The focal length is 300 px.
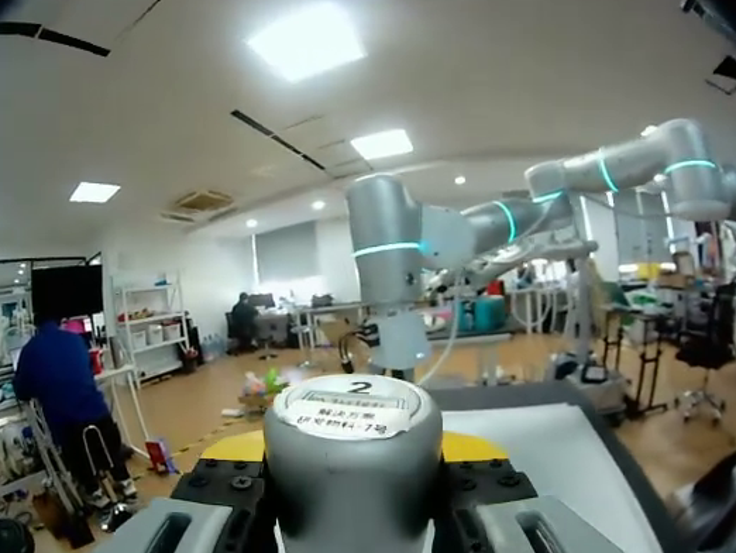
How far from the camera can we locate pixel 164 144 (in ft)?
7.035

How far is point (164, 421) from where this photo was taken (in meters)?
2.173

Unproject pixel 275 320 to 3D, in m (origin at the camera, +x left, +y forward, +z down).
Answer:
(1.712, 5.312, 0.808)

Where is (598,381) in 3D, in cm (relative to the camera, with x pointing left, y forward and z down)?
(-151.3, 142.4, 63.3)

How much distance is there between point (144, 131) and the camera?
182.7 cm

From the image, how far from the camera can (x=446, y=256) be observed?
17.89 inches

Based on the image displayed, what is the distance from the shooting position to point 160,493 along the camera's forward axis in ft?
3.583

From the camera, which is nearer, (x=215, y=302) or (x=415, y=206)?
(x=415, y=206)

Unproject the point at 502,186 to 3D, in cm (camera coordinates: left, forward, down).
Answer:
(-227.2, 455.3, -155.8)

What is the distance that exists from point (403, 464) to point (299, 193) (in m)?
4.505

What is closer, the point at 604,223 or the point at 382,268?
the point at 382,268

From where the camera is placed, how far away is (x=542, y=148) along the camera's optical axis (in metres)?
3.249

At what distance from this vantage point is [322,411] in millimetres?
74

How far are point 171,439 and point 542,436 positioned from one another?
8.650 feet

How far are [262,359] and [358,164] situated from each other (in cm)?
348.8

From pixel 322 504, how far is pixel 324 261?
5.469 m

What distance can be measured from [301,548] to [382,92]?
2688mm

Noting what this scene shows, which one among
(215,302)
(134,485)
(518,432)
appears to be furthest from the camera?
(215,302)

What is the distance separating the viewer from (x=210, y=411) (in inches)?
97.98

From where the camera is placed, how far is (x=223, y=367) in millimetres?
4245

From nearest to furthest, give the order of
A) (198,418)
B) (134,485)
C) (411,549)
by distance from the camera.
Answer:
1. (411,549)
2. (134,485)
3. (198,418)

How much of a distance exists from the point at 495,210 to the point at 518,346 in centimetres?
358.8

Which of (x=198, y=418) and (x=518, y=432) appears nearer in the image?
(x=518, y=432)
